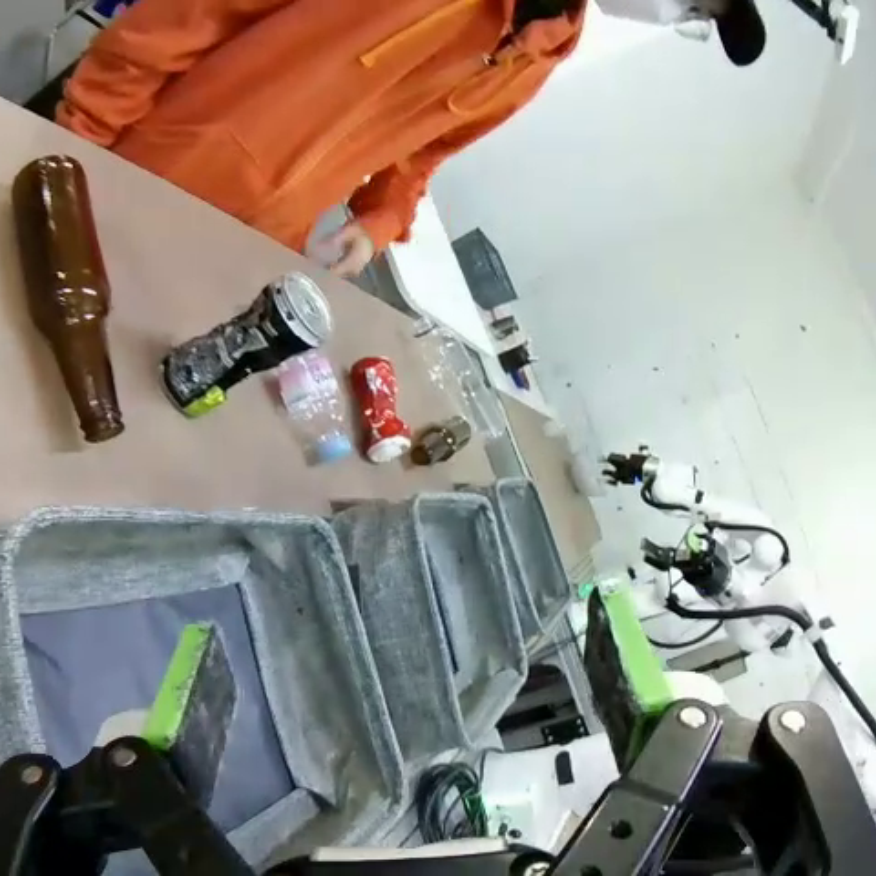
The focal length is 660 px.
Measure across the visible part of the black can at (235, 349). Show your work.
Actual span ~ 13.5 cm
Endpoints: (167, 390), (324, 297)
Span in pixels = sqrt((324 - 167)**2 + (390 - 297)**2) = 182 px
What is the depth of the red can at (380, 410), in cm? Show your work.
Actual span ~ 12.5 cm
Endpoints: (371, 359), (390, 459)
Span in pixels = sqrt((390 - 371)**2 + (459 - 359)**2) = 102 px
Depth = focal length * actual span / span in pixels = 660 * 12.5 / 102 = 80.9 cm
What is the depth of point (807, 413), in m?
2.97
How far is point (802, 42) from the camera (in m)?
2.17
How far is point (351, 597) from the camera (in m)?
0.46
